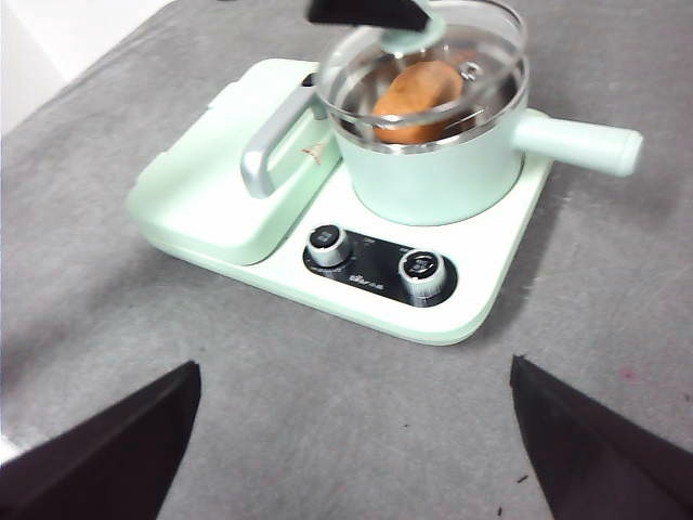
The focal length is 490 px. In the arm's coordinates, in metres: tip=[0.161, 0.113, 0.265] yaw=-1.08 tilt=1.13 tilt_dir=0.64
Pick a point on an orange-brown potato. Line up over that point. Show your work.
Orange-brown potato: pixel (418, 95)
Going straight down, the gripper lands: below the picture
Gap right in the picture ~ 0.020 m
Gap up in the picture ~ 0.283 m
Picture right, in the arm's axes = (cos(yaw), sin(yaw)) = (cos(-1.08), sin(-1.08)) = (0.471, -0.882)
Picture up, in the arm's axes = (-sin(yaw), cos(yaw)) = (0.882, 0.471)
Move = gap right * picture right + gap up * picture up = 0.020 * (0.471, -0.882) + 0.283 * (0.882, 0.471) = (0.259, 0.116) m
Target = tip + move = (0.161, 0.113) + (0.259, 0.116) = (0.420, 0.229) m
Distance to move = sqrt(0.259**2 + 0.116**2) = 0.284 m
Lined up to begin with (within 0.02 m)? 0.284 >= 0.02, so no
